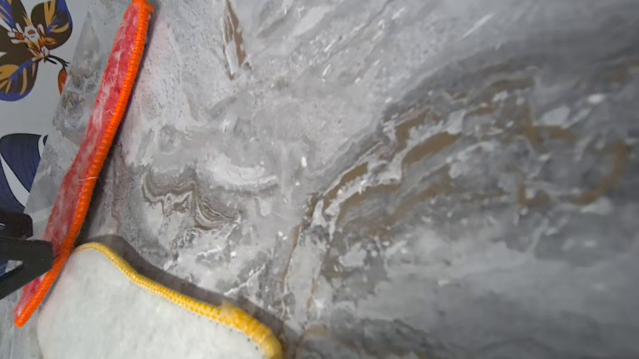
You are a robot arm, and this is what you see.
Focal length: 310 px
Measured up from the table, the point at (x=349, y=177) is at 0 centimetres.
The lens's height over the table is 9 centimetres.
